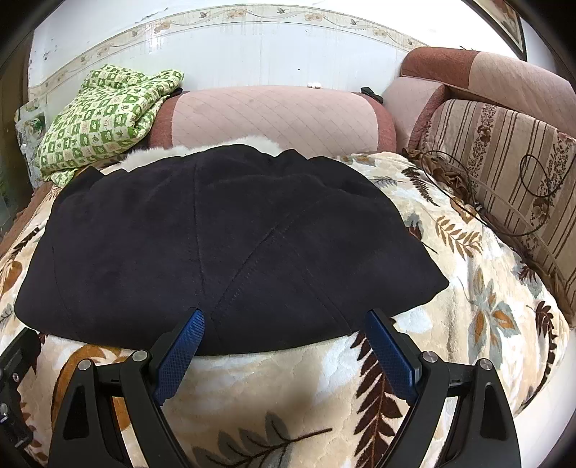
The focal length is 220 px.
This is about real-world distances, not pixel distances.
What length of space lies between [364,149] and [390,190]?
0.900ft

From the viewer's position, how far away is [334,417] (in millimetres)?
134

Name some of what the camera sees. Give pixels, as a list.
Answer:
- striped cushion (504, 173)

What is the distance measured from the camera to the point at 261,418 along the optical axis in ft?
0.435

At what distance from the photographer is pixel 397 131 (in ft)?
2.131

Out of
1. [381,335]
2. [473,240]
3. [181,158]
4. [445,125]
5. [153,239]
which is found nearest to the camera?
[381,335]

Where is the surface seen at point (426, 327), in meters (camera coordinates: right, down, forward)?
(0.155, 0.087, 0.195)

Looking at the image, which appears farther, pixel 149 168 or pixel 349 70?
pixel 349 70

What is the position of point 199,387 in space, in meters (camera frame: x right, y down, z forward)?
(-0.071, 0.116, 0.148)

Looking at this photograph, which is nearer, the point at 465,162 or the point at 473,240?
the point at 473,240

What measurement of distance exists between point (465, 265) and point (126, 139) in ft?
2.587

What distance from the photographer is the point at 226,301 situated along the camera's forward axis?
0.454ft

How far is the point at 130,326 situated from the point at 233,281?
3.36 inches

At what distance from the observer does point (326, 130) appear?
57.6cm

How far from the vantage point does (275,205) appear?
179 millimetres

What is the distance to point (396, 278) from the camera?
0.528 ft

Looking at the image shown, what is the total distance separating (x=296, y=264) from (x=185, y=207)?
0.318 feet

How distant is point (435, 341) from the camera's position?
0.591 feet
